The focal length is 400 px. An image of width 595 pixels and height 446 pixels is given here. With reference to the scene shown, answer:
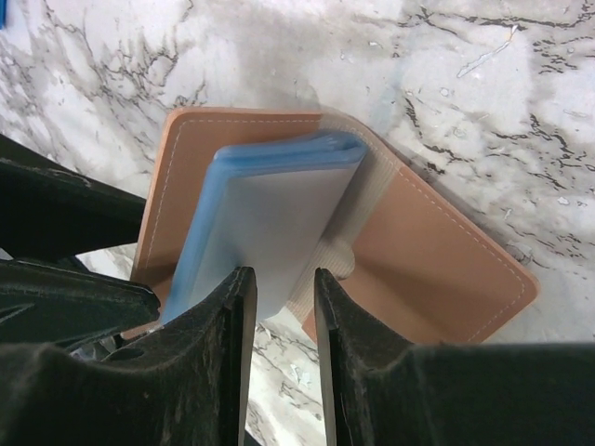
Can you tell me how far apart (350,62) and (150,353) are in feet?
0.400

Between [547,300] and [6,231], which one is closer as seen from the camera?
[547,300]

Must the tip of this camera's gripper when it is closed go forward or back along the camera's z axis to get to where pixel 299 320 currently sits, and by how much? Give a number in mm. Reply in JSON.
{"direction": "forward", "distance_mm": 58}

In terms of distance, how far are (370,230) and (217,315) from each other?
8.3cm

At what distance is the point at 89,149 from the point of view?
300 millimetres

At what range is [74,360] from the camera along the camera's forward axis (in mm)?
37

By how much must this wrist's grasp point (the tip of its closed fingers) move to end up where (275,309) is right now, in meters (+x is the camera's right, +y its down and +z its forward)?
(-0.005, 0.022, 0.046)

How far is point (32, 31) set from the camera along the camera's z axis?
0.985 ft

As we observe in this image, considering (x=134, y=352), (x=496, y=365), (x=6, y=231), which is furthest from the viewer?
(x=6, y=231)

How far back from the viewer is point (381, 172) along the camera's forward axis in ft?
0.497

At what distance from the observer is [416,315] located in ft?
0.520

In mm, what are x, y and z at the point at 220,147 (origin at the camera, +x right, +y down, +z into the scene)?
(-23, -23, 121)

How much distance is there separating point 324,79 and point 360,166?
0.121ft

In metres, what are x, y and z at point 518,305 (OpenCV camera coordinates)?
(0.073, 0.027, 0.131)

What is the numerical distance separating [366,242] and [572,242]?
0.070m

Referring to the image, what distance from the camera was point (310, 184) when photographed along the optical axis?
0.136 m

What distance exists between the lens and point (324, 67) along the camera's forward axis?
156mm

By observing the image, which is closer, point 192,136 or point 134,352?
point 134,352

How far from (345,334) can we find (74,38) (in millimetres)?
282

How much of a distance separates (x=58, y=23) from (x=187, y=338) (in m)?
0.287

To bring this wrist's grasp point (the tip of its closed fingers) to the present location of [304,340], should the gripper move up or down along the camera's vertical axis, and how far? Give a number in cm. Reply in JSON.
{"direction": "down", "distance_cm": 4.2}

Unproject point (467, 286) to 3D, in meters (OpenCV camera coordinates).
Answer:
(0.059, 0.022, 0.141)

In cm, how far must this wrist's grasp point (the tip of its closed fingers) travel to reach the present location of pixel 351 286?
3.8

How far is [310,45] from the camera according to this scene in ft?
0.515

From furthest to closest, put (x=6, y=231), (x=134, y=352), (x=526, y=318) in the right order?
(x=6, y=231) > (x=526, y=318) > (x=134, y=352)

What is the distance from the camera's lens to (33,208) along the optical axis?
0.152m

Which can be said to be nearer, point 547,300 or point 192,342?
point 192,342
